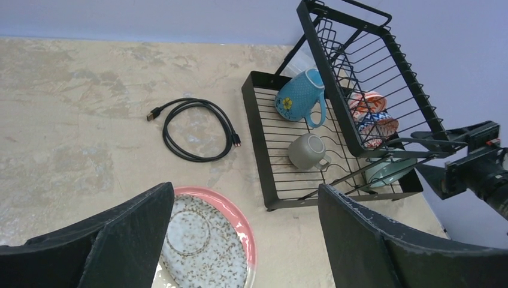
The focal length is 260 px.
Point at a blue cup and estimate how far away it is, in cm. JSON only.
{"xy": [302, 92], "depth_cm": 52.6}
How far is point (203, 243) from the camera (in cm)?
39.2
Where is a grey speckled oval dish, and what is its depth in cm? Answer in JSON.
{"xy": [203, 254], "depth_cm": 38.5}
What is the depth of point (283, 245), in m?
0.46
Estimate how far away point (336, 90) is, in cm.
32.5
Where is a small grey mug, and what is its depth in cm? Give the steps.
Pixel: (305, 149)
Edges: (291, 161), (324, 147)
Apparent span = √((324 - 291)² + (161 - 147)²) = 36 px
Real span ≈ 7.2 cm
Distance = focal length × real span / apparent span = 260 × 7.2 / 36 = 52.0 cm
